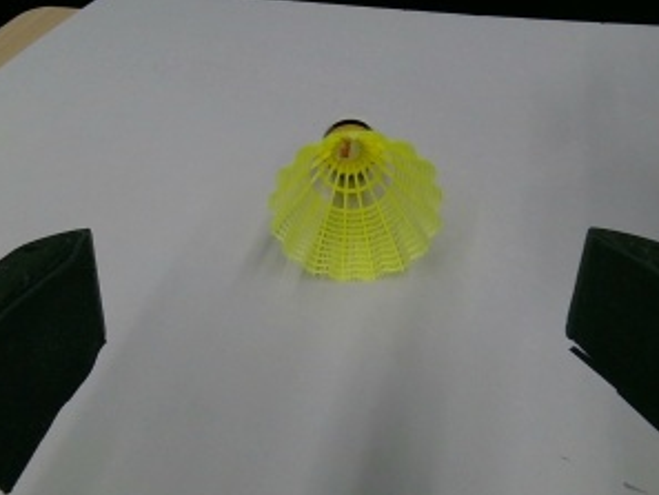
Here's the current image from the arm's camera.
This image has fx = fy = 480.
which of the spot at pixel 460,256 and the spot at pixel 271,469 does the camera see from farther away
The spot at pixel 460,256.
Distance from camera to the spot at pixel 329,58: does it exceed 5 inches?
Yes.
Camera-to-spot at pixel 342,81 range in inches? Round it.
12 inches.
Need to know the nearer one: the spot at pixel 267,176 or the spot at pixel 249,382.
The spot at pixel 249,382.
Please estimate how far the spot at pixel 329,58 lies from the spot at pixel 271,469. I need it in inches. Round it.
10 inches.
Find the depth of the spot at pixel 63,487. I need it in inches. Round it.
6 inches.
